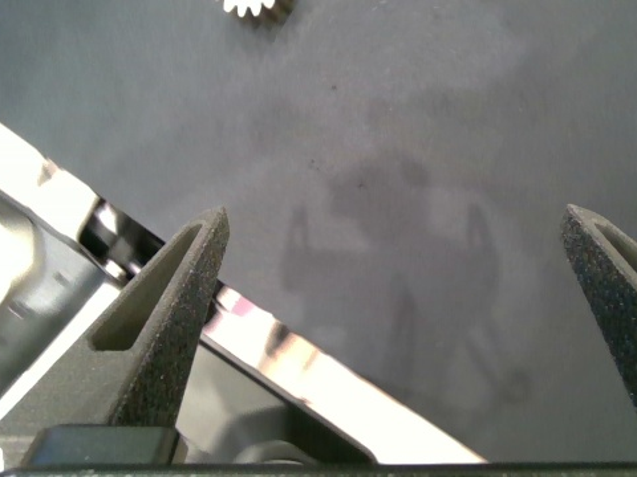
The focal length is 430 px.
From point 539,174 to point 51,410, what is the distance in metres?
0.25

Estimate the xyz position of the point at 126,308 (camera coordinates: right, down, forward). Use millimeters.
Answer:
(-38, 14, 90)

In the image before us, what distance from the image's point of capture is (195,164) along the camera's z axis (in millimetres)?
275

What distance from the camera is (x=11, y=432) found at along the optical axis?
0.216ft

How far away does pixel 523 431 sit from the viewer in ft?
0.90

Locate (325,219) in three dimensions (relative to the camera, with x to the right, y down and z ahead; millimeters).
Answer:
(5, -12, 268)

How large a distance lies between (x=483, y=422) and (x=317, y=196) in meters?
0.18

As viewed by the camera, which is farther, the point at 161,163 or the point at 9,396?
the point at 9,396

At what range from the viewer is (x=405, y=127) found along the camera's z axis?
25.0cm

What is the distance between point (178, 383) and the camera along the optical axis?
0.09m

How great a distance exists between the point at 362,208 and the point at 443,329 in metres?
0.09

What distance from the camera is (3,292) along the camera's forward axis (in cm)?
34.6

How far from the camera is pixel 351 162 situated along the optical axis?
0.26 m

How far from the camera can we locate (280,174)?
26.7 centimetres

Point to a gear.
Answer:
(256, 8)

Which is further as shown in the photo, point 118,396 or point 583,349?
point 583,349

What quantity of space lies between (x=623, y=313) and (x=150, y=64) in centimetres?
27.4

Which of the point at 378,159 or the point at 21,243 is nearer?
the point at 378,159
